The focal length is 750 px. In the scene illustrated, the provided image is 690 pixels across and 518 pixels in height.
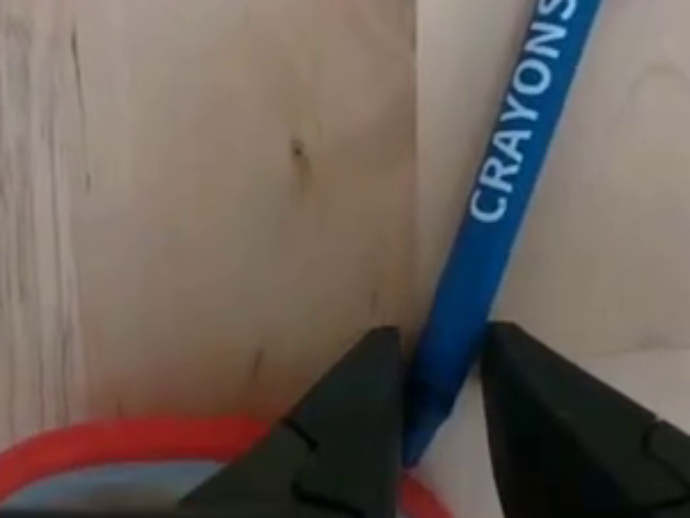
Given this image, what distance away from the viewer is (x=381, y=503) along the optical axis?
0.240 feet

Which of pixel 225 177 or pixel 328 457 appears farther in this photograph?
pixel 225 177

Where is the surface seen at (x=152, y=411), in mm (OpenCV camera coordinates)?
(-24, 19, 95)

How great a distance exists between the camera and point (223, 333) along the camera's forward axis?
9.3 centimetres

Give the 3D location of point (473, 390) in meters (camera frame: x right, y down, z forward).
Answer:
(0.017, 0.017, 0.097)

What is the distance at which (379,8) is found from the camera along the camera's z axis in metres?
0.083

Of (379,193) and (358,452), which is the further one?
(379,193)

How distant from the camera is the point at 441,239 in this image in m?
0.091

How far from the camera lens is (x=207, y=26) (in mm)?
83

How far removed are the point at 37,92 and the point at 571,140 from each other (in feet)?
0.206

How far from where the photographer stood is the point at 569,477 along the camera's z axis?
0.236 feet

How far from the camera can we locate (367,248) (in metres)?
0.091

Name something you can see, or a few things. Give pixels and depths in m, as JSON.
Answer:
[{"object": "blue crayon", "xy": [512, 134], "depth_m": 0.085}]

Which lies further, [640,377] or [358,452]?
[640,377]

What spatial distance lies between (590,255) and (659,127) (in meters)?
0.018

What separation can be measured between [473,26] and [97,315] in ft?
0.186

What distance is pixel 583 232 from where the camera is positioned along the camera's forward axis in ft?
0.300

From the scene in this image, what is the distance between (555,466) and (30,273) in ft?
0.209
